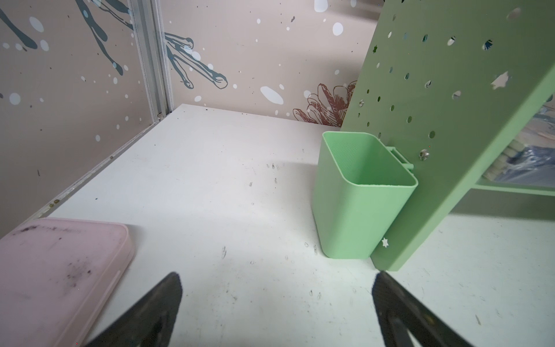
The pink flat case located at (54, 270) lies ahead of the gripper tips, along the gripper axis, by 34 millimetres.
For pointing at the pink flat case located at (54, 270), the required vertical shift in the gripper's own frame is down.
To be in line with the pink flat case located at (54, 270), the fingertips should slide 157 millimetres left.
